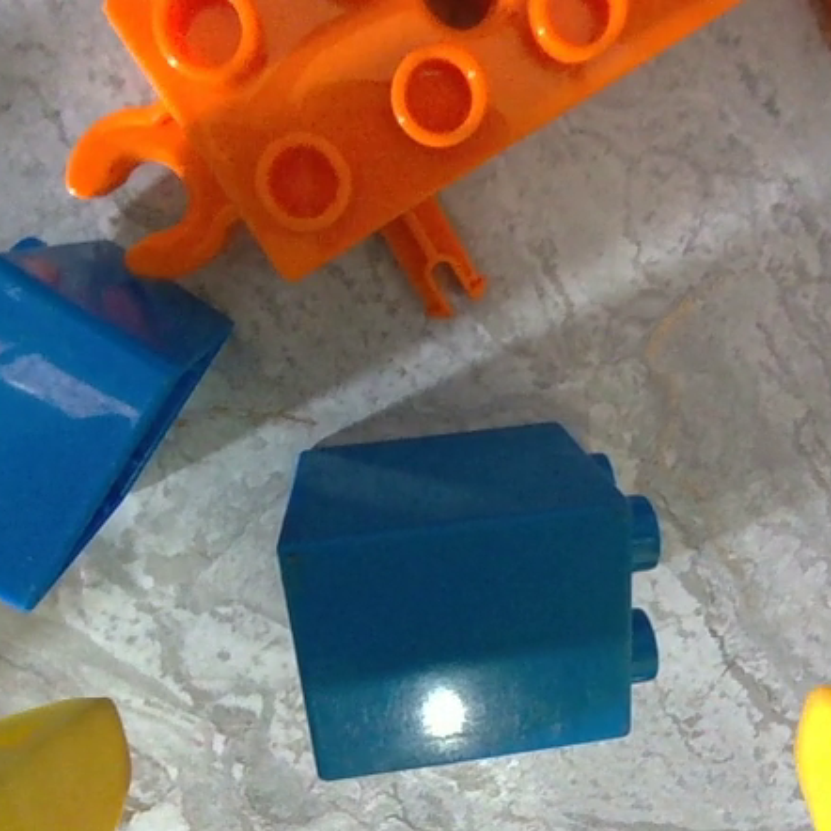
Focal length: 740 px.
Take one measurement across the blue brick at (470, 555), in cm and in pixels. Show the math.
Real size: about 4.2 cm
Opposite edges: (453, 436), (499, 756)
Size in the image = sqrt((499 - 453)^2 + (756 - 436)^2) = 323 px
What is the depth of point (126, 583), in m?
0.11
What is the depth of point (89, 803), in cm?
8.6
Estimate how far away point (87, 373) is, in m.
0.07
